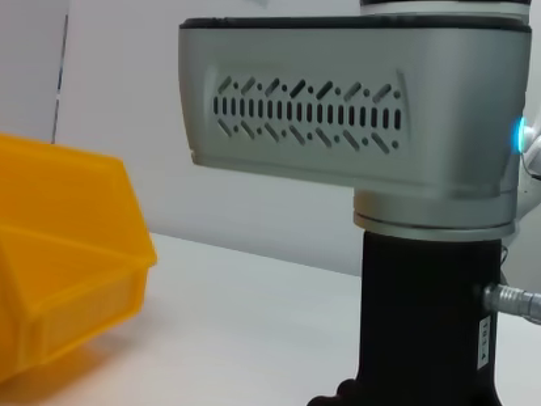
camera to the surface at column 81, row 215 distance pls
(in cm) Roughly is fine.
It's roughly 53 cm from the lens.
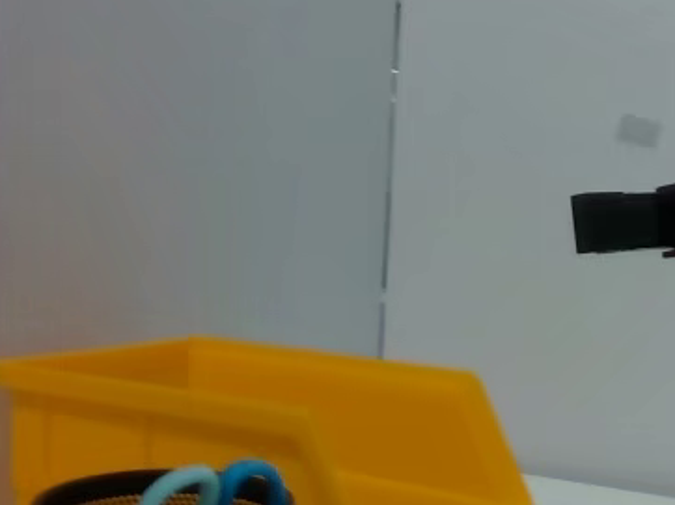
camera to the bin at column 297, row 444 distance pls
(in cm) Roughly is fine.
It's roughly 44 cm from the lens.
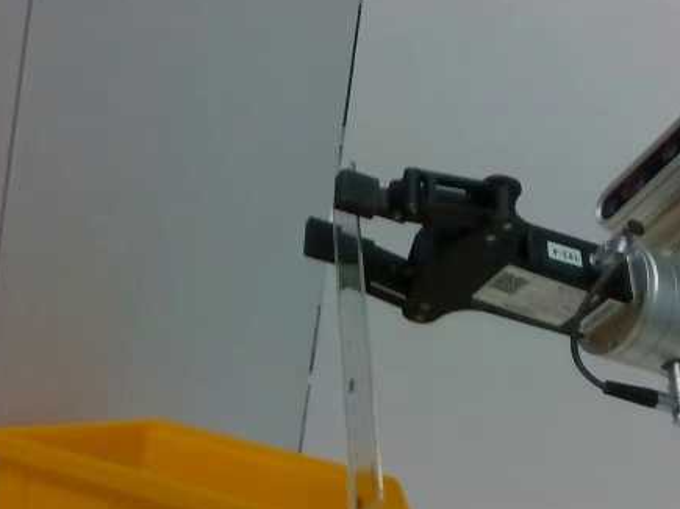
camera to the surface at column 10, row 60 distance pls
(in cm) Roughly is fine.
It's roughly 53 cm from the lens.
